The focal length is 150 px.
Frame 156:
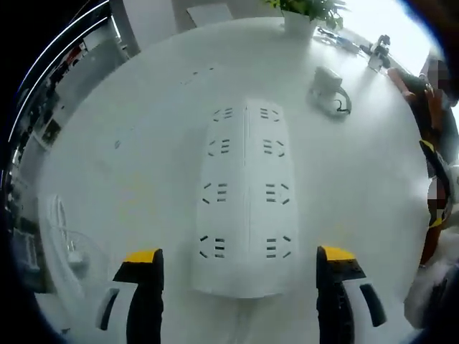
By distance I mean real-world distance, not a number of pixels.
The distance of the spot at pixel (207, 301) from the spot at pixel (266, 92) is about 290 mm.
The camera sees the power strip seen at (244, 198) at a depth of 122 mm.
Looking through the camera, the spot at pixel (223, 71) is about 239 mm away.
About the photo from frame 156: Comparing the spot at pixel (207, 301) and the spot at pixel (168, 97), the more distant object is the spot at pixel (168, 97).
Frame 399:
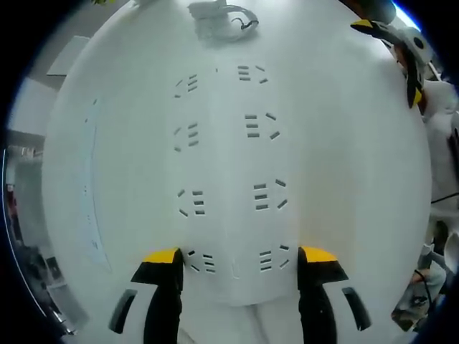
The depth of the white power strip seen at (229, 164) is 93 mm.
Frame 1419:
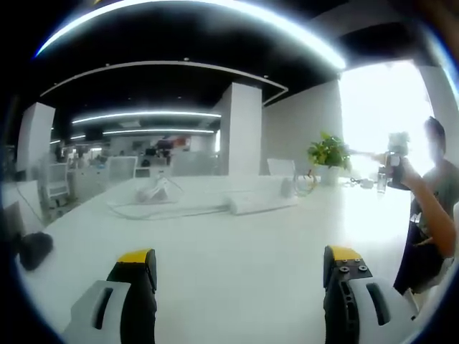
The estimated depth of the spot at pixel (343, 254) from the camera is 81 mm.
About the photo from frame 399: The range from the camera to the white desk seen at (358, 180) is 116 mm.
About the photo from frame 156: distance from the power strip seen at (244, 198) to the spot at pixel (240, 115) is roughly 87 mm
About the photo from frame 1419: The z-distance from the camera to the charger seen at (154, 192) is 399 mm.
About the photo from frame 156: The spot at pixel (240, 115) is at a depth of 151 mm.
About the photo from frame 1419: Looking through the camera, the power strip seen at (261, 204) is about 361 mm away.
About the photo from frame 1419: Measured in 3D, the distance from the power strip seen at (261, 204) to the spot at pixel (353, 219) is 248 mm.
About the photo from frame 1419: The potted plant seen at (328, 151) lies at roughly 814 mm from the camera.
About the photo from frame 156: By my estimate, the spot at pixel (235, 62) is 254 mm from the camera.
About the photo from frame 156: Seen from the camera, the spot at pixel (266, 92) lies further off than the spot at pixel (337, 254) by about 138 mm.
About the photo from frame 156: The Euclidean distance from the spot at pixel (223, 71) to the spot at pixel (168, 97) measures 117 mm.
